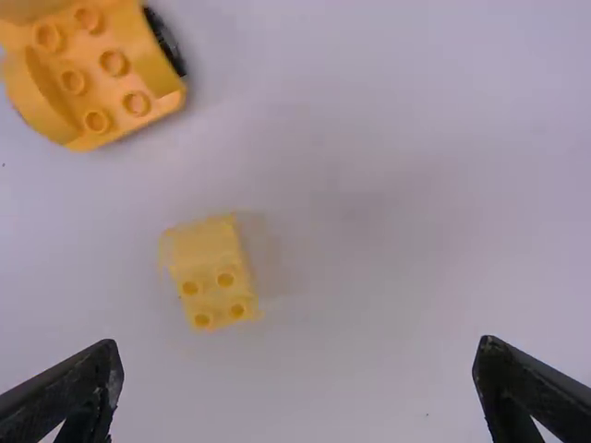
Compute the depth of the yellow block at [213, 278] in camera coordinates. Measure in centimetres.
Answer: approx. 16.0 centimetres
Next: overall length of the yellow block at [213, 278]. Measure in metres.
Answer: approx. 0.050 metres
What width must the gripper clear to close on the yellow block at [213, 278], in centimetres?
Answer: approx. 3.3 centimetres
